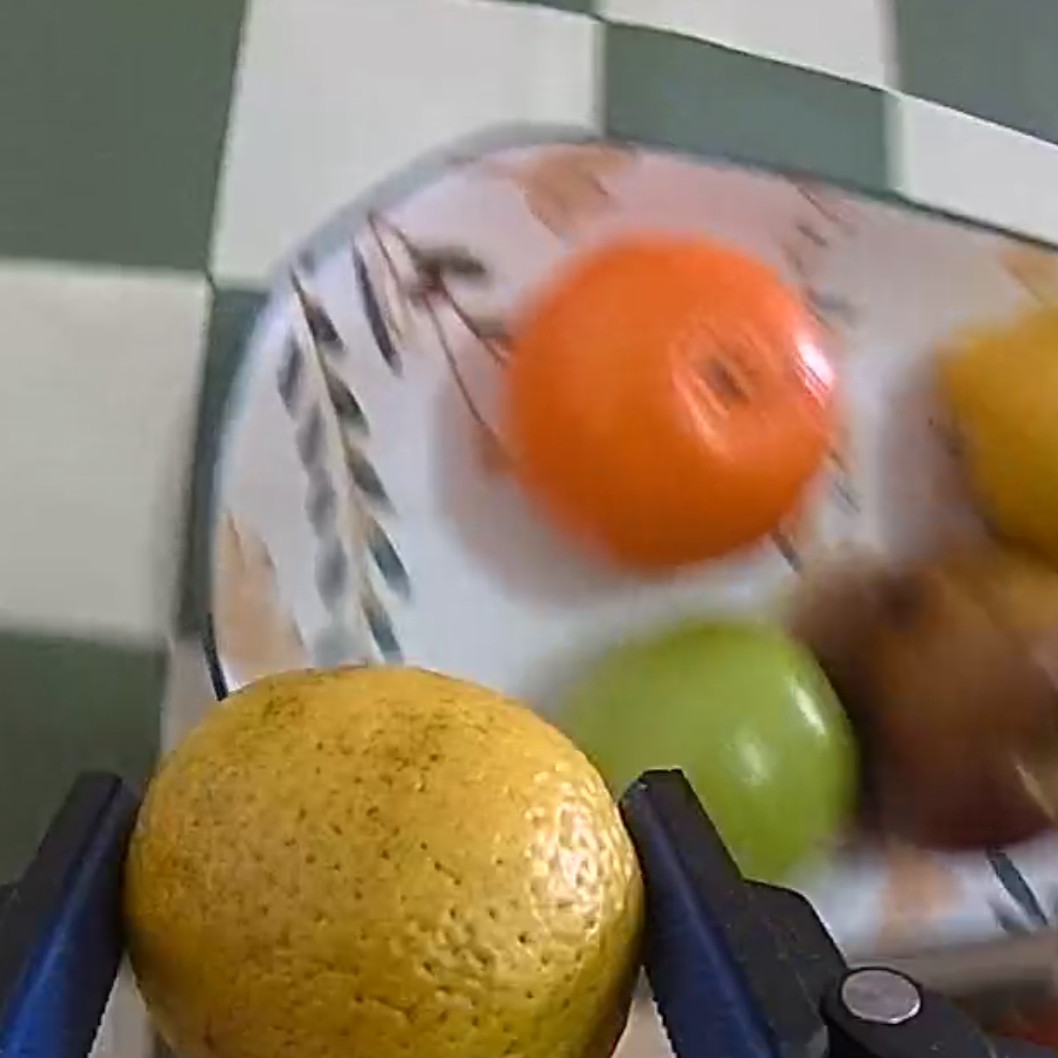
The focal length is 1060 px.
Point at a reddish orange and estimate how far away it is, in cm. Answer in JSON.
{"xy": [667, 423], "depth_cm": 16.3}
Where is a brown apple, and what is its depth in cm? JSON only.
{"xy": [990, 694], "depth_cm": 16.0}
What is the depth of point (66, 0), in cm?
21.1
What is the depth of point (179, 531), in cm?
21.0
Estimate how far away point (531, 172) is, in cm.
19.4
